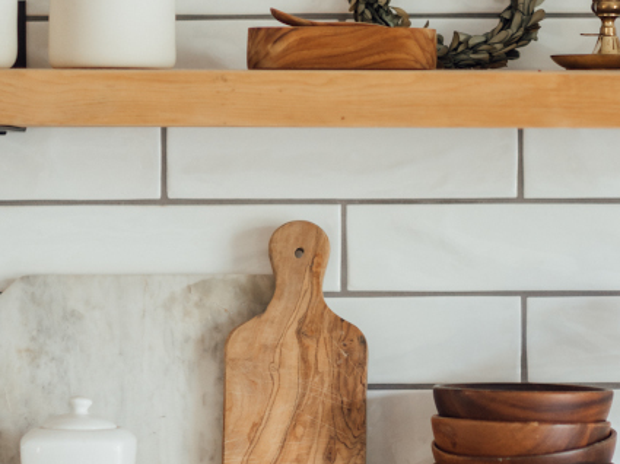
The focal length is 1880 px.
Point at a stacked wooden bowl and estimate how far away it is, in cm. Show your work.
Position in the image: (522, 454)
Edge pixels: (432, 450), (613, 457)
Apparent size = sqrt((613 - 432)^2 + (457 - 450)^2) = 181 px
True size ≈ 15.0 cm
Distance = focal length * true size / apparent size = 1880 * 15.0 / 181 = 155.8 cm
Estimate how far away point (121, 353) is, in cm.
167.2
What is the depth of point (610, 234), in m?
1.686
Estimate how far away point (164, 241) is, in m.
1.690
